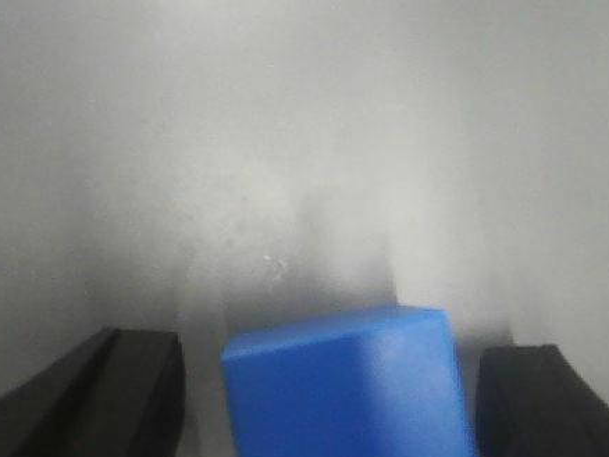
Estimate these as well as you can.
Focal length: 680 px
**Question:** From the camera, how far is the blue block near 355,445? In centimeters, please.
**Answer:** Looks like 10.1 cm.

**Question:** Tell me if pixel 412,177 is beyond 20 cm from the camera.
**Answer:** nope

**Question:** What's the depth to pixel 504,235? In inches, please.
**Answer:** 5.2 in or so.

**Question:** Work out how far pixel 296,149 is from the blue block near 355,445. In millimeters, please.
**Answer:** Roughly 55 mm.

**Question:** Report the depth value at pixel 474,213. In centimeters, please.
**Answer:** That's 13.1 cm.

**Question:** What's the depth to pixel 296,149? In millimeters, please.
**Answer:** It's about 129 mm away.

